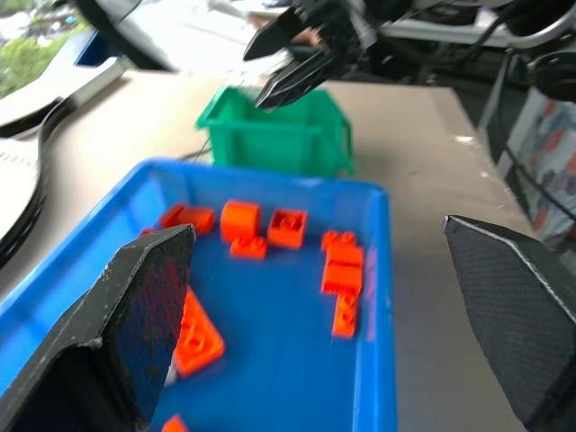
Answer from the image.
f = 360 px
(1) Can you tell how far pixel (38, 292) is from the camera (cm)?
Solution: 21.4 cm.
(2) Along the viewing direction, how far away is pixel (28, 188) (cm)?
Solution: 37.0 cm.
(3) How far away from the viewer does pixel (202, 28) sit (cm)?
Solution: 91.2 cm.
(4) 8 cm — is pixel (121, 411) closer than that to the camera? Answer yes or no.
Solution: Yes.
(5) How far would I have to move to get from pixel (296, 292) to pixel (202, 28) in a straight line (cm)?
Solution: 87.9 cm.
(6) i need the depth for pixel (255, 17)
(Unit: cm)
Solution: 94.0 cm.
